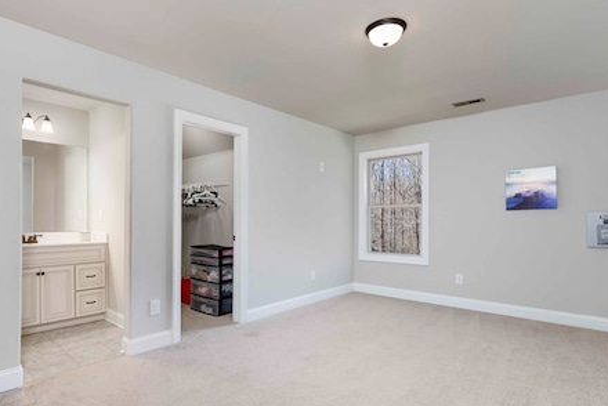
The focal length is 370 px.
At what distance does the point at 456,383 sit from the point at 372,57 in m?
2.50

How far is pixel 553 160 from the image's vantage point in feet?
13.8

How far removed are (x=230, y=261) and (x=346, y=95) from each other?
7.46ft

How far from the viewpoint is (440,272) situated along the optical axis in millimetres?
4880

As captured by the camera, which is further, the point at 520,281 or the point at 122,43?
the point at 520,281

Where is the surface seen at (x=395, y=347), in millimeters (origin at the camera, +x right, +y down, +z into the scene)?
(795, 1271, 3236)

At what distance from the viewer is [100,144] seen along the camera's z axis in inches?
158

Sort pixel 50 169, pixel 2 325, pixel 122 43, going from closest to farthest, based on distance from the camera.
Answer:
pixel 2 325, pixel 122 43, pixel 50 169

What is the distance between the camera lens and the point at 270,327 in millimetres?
3730

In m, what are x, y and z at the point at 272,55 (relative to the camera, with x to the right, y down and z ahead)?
(-0.26, -1.17, 2.97)

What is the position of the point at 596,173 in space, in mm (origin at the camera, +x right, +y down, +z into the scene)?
(2965, -293, 3972)

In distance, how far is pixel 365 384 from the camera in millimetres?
2488

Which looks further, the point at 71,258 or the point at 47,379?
the point at 71,258

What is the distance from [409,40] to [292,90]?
1.32 metres

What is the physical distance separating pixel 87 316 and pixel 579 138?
18.2 ft

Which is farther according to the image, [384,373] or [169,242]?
[169,242]

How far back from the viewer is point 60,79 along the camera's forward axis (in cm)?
261

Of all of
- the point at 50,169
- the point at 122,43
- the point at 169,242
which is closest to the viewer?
the point at 122,43

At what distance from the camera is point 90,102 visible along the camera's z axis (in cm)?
386

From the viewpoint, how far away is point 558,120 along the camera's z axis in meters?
4.18

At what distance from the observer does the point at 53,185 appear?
3918mm

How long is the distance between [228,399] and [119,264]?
223 cm

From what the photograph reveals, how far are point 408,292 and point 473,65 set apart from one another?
3.03 m
